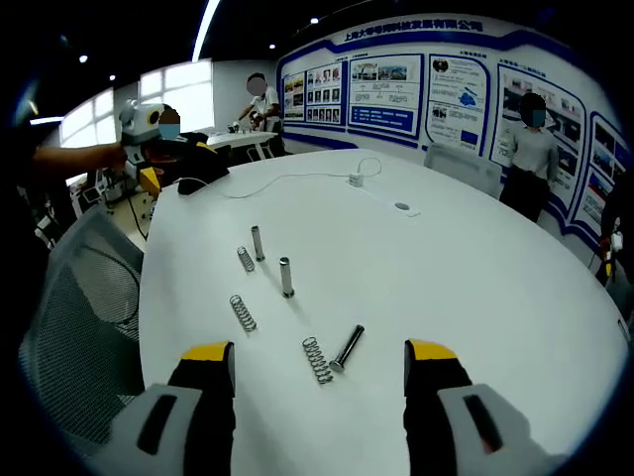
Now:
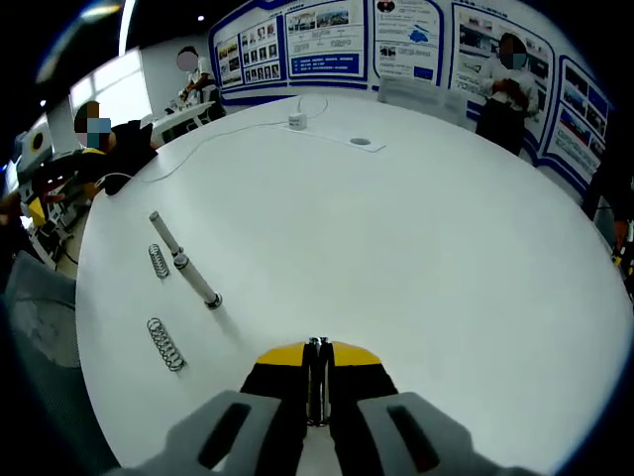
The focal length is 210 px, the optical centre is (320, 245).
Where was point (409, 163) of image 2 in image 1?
[436, 229]
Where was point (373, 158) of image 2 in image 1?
[411, 222]
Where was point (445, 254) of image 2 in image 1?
[444, 295]
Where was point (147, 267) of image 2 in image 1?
[234, 261]
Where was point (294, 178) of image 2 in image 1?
[350, 227]
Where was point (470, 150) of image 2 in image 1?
[492, 220]
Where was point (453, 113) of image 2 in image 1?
[489, 179]
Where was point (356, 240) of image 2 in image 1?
[386, 277]
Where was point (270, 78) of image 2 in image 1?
[330, 122]
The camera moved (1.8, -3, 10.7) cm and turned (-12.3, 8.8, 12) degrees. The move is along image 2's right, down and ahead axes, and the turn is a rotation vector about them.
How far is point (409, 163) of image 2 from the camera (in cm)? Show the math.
Same point in image 1: (436, 229)
Lens distortion: too large to triangulate
Estimated depth ≈ 32.0 cm
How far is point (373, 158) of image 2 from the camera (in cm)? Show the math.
Same point in image 1: (411, 222)
Lens distortion: too large to triangulate
Estimated depth ≈ 32.9 cm
